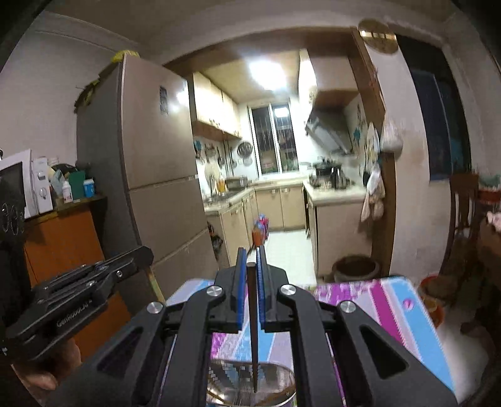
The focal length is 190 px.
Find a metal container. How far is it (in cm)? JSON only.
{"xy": [234, 182], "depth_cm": 298.7}
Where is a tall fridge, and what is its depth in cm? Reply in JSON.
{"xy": [134, 136], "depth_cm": 71.2}
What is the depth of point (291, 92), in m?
2.90
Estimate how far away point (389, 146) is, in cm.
96.2
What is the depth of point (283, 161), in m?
3.45
